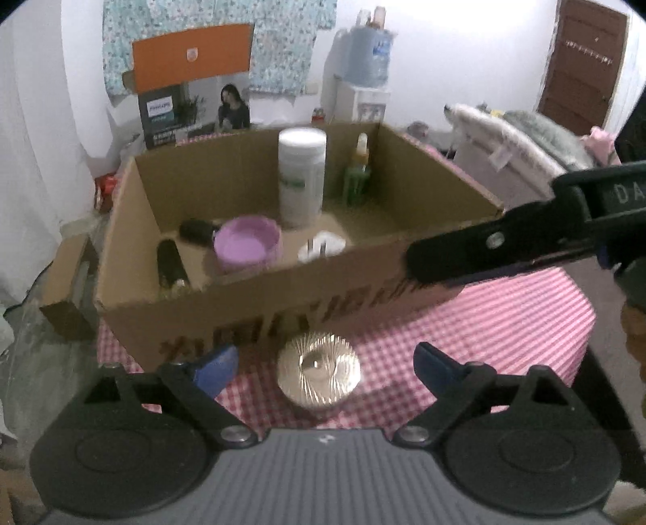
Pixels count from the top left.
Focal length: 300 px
How broad is the white bottle @ (x=302, y=176) in centimeters? Return JSON.
Answer: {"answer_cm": 5.0}
How broad is the shiny silver round lid in centimeters? Return JSON.
Answer: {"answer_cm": 5.5}
From the black tube @ (x=172, y=267), how far is the cardboard box @ (x=259, y=307) in centimeters? Return JSON.
Answer: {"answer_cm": 15.1}
Say which is more distant from the camera: the white bottle @ (x=302, y=176) or the green dropper bottle @ (x=357, y=174). Return JSON.
Answer: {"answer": "green dropper bottle"}
Is it the black tube or the purple jar that's farther from the camera? Return JSON.
Answer: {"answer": "purple jar"}
